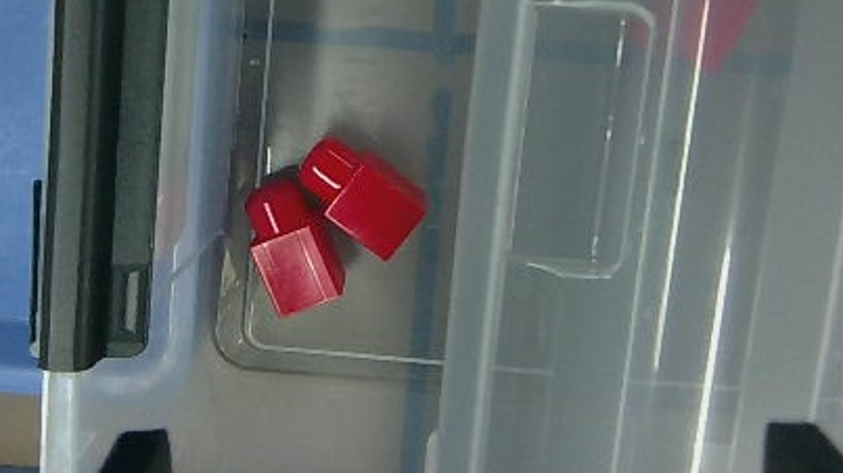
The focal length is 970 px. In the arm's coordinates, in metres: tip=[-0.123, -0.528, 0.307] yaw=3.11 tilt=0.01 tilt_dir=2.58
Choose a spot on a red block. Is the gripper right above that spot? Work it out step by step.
Red block: pixel (373, 204)
Where the gripper would land: (409, 141)
Error right in the image: about -0.017 m
Error up in the image: about -0.023 m
Image right, in the arm's axes = (cos(yaw), sin(yaw)) = (cos(3.11), sin(3.11)) = (-1.000, 0.032)
Image up, in the arm's axes = (-sin(yaw), cos(yaw)) = (-0.032, -1.000)
Move = error right * image right + error up * image up = -0.017 * (-1.000, 0.032) + (-0.023) * (-0.032, -1.000) = (0.018, 0.022) m
Goal = tip + move = (-0.123, -0.528) + (0.018, 0.022) = (-0.105, -0.506) m
Length of the move = sqrt(0.018^2 + 0.022^2) = 0.028 m
Lined up (within 0.02 m)? 0.028 >= 0.02, so no
